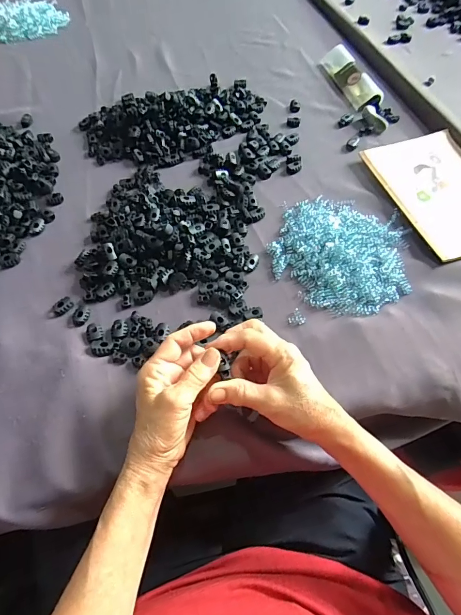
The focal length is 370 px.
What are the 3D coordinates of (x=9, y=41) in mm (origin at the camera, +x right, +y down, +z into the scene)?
(-440, -530, 742)

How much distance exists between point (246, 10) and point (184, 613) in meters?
1.027

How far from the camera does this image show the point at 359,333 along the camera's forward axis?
1.294 ft

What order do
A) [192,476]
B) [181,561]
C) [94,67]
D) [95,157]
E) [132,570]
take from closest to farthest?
[132,570] < [192,476] < [181,561] < [95,157] < [94,67]

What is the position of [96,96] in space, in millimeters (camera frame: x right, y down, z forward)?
(-233, -366, 646)

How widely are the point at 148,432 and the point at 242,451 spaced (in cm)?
10.4

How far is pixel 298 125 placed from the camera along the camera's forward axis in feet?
1.982

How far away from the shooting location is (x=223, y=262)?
445mm

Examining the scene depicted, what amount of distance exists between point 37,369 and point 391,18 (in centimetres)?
90.6

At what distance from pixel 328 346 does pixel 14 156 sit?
507 mm

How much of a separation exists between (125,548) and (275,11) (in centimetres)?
99.0

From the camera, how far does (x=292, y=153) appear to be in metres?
0.563

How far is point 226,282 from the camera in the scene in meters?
0.434

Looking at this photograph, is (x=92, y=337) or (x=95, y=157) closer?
(x=92, y=337)

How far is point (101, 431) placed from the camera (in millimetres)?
346

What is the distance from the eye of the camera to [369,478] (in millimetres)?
304

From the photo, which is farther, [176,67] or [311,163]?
[176,67]

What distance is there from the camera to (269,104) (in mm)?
626

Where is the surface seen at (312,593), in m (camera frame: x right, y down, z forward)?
(0.068, 0.239, 0.311)

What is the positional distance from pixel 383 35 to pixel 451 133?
0.293m

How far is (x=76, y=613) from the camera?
24.8 centimetres

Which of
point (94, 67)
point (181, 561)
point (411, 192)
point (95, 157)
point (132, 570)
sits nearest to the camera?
point (132, 570)

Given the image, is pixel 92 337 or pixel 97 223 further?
pixel 97 223
